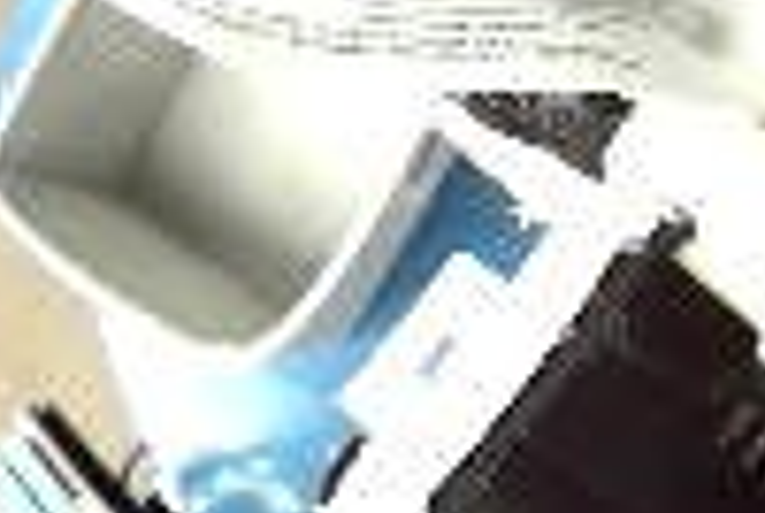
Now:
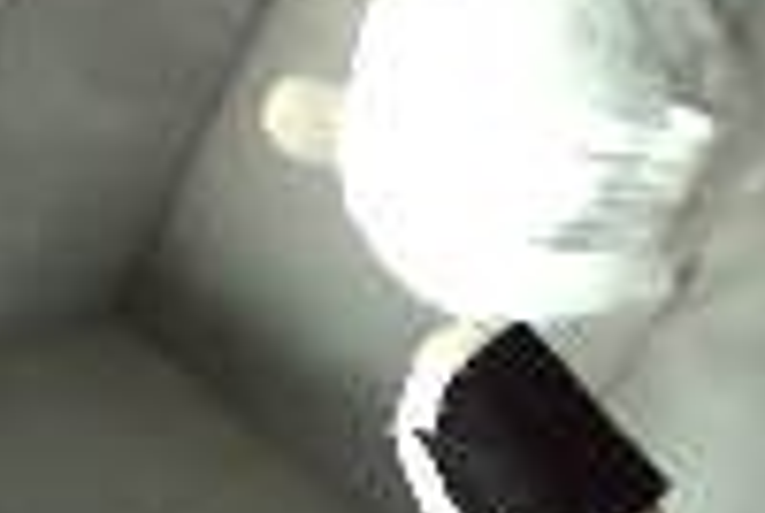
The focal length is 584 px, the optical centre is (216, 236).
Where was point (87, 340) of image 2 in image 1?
[100, 200]
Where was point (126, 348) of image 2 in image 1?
[123, 210]
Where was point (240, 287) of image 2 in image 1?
[196, 172]
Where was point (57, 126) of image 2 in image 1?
[108, 51]
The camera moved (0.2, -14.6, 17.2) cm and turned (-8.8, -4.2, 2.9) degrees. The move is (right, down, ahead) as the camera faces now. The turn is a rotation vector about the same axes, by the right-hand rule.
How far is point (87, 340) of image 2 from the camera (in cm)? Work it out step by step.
Match in image 1: (100, 200)
Lens distortion: small
Corrected for the turn = (100, 200) rotated by (8.8, 4.2, -2.9) degrees = (138, 114)
Shift in y = 114 - 340 = -226 px
Pixels from centre = 114 - 236 = -122 px
Depth = (focal length · move down - pixels from centre · move ahead) / shift = (584 · (-14.6) - (-122) · 17.2) / (-226) = (-8526.4 - (-2098.4)) / (-226) = -6428 / (-226) = 28.4 cm
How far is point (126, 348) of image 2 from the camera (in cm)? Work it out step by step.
Match in image 1: (123, 210)
Lens distortion: small
Corrected for the turn = (123, 210) rotated by (8.8, 4.2, -2.9) degrees = (162, 123)
Shift in y = 123 - 348 = -225 px
Pixels from centre = 123 - 236 = -113 px
Depth = (focal length · move down - pixels from centre · move ahead) / shift = (584 · (-14.6) - (-113) · 17.2) / (-225) = (-8526.4 - (-1943.6)) / (-225) = -6582.8 / (-225) = 29.3 cm
